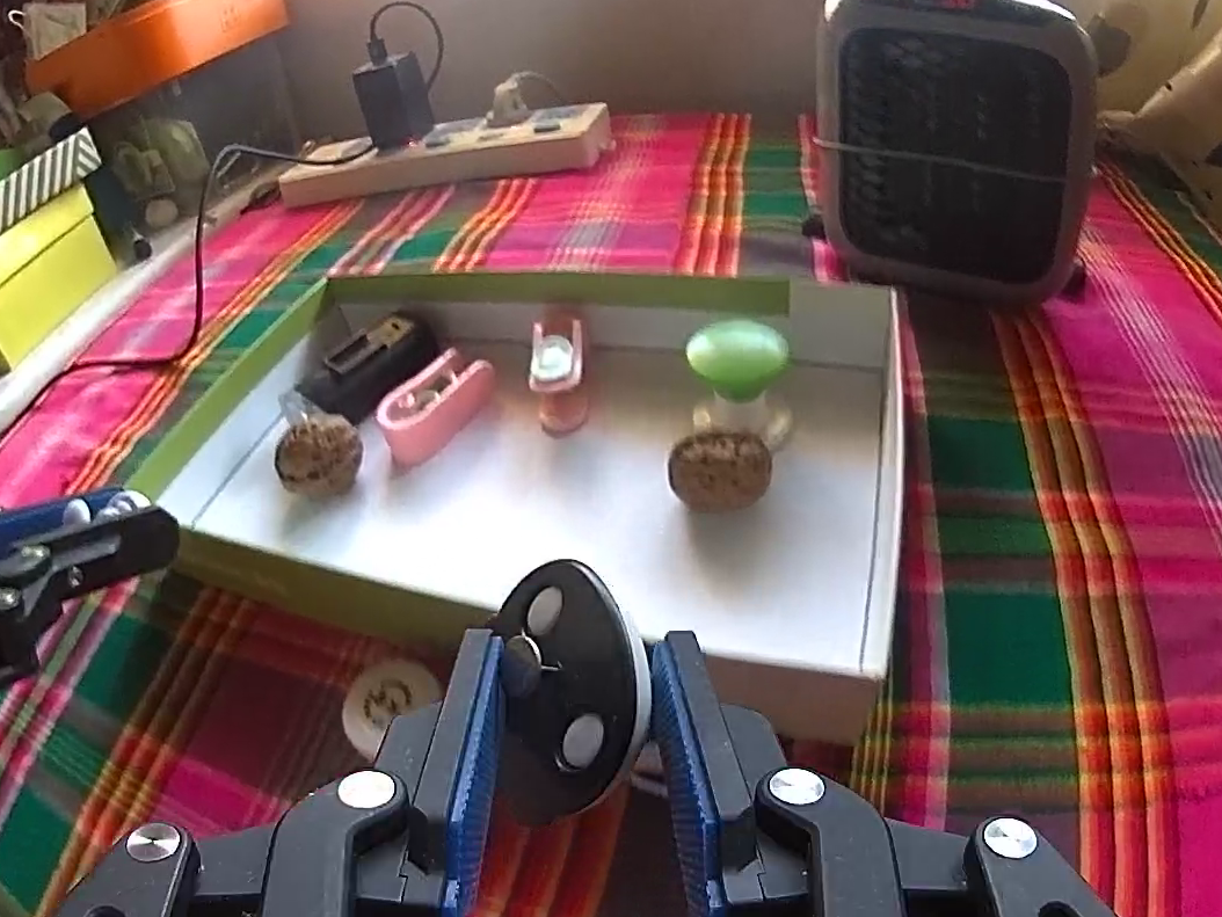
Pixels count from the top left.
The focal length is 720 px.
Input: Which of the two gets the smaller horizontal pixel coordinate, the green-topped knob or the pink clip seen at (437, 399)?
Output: the pink clip
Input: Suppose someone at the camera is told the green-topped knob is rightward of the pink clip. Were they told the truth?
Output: yes
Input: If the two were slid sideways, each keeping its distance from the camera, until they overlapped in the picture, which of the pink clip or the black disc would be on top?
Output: the black disc
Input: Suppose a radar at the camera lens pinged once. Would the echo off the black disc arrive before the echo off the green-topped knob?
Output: yes
